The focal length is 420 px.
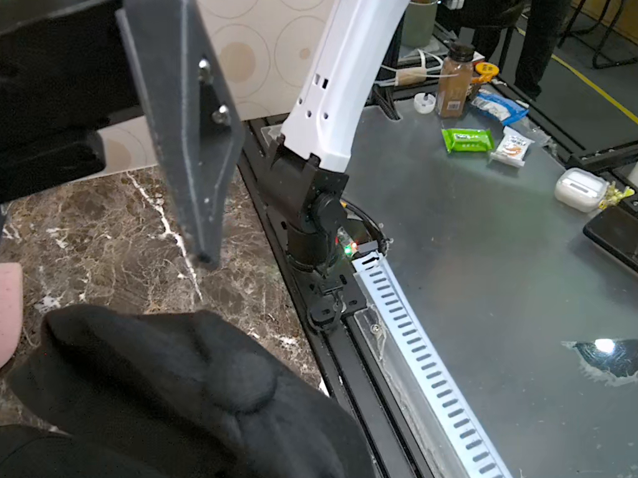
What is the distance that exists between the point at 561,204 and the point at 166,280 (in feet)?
1.88

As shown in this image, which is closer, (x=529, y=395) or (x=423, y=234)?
(x=529, y=395)

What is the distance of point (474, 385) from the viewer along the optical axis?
430mm

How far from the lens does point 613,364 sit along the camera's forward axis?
44.7 cm

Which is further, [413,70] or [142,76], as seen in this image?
[413,70]

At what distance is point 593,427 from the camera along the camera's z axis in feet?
1.31

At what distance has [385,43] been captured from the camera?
1.364 ft

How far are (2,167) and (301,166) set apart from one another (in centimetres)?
28.6

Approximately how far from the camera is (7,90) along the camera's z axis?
158mm

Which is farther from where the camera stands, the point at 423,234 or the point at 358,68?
the point at 423,234

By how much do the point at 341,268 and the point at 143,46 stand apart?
40.9 cm

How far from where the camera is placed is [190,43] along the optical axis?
14.1 centimetres

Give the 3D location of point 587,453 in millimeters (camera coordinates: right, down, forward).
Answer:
(267, 199, 381)

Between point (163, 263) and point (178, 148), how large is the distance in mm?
438

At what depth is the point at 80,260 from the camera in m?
0.54

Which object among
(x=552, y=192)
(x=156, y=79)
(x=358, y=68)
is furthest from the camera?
(x=552, y=192)

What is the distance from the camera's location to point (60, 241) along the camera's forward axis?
0.56 metres

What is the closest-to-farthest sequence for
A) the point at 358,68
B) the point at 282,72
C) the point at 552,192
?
the point at 358,68 → the point at 552,192 → the point at 282,72

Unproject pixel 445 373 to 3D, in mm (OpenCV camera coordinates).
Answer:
(139, 139, 439)

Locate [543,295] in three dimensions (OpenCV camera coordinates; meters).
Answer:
(0.284, 0.068, 0.511)

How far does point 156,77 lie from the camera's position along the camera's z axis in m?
0.14

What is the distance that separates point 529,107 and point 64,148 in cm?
83.5

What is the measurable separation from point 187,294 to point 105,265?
116 millimetres
